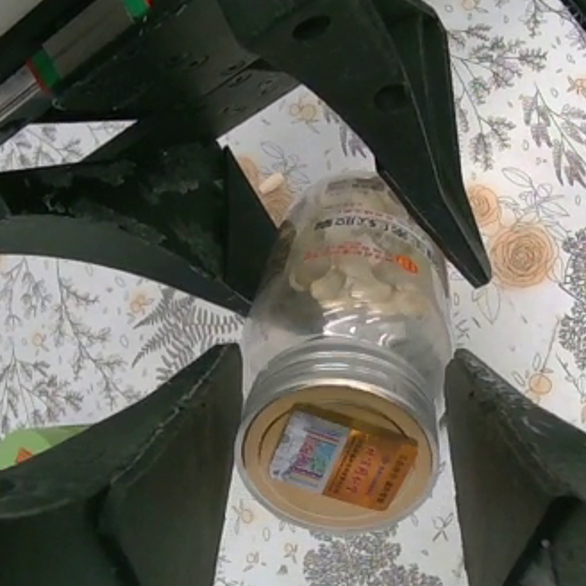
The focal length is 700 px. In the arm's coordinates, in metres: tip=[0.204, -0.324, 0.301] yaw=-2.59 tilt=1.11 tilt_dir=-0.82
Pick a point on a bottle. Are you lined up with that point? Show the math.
Bottle: at (349, 342)
Going straight down, the gripper lands at: (340, 366)
Error right in the picture: about 0.007 m
Error up in the picture: about 0.004 m
Picture right, in the arm's axes = (cos(yaw), sin(yaw)) = (cos(-2.59), sin(-2.59)) = (-0.852, -0.524)
Picture up, in the arm's axes = (-sin(yaw), cos(yaw)) = (0.524, -0.852)
Move = error right * picture right + error up * picture up = 0.007 * (-0.852, -0.524) + 0.004 * (0.524, -0.852) = (-0.004, -0.007) m
Target = tip + move = (0.204, -0.324) + (-0.004, -0.007) = (0.200, -0.331) m
Distance to move = sqrt((-0.004)^2 + (-0.007)^2) = 0.008 m
Lined up (within 0.02 m)? 0.008 < 0.02, so yes
